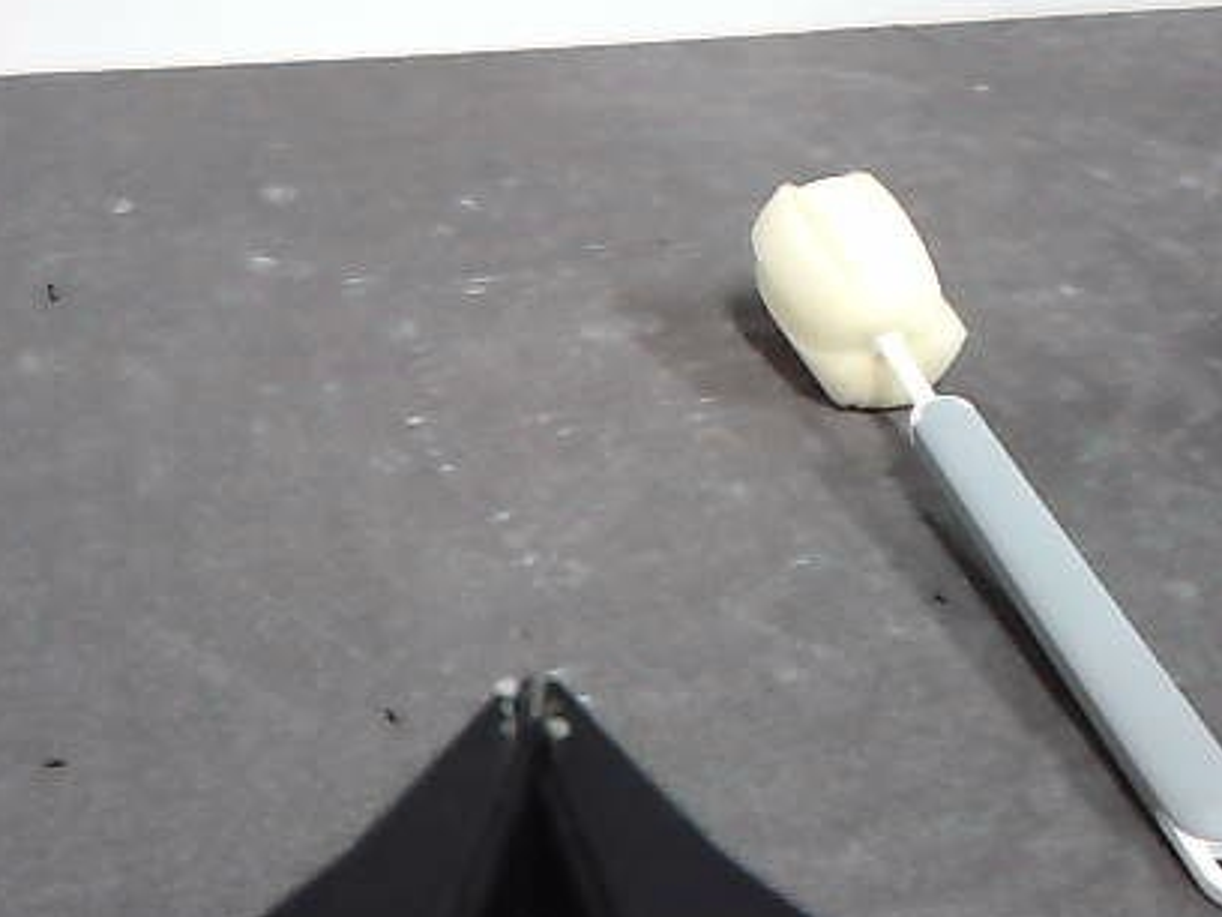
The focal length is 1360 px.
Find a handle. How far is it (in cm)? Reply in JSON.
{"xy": [1205, 804], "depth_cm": 27.6}
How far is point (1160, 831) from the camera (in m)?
0.285
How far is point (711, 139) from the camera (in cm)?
66.0
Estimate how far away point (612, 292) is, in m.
0.510
